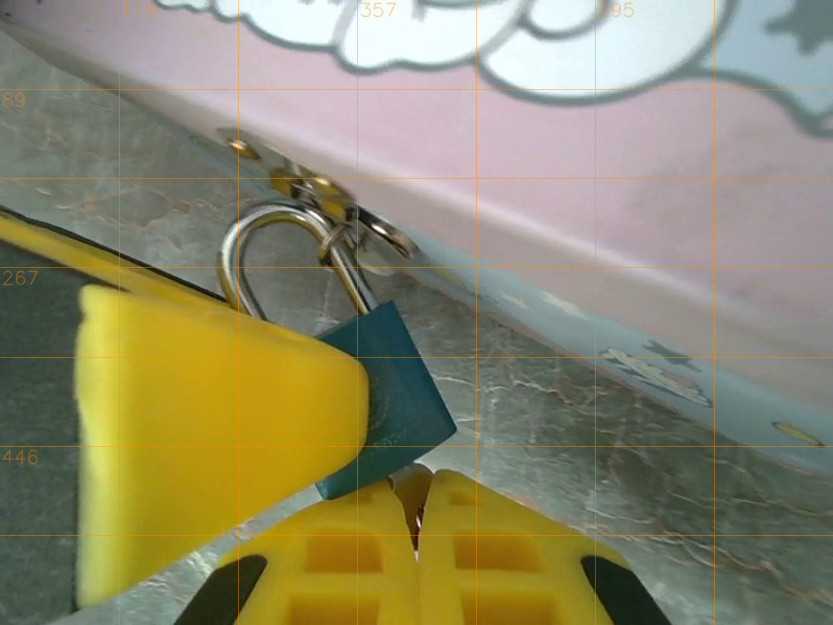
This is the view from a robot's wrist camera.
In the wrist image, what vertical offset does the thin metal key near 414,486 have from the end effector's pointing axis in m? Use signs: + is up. 0.009
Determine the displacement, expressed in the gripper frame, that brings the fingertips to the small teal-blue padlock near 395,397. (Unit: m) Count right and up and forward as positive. (-0.005, 0.024, -0.001)
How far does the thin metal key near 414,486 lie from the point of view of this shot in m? 0.085
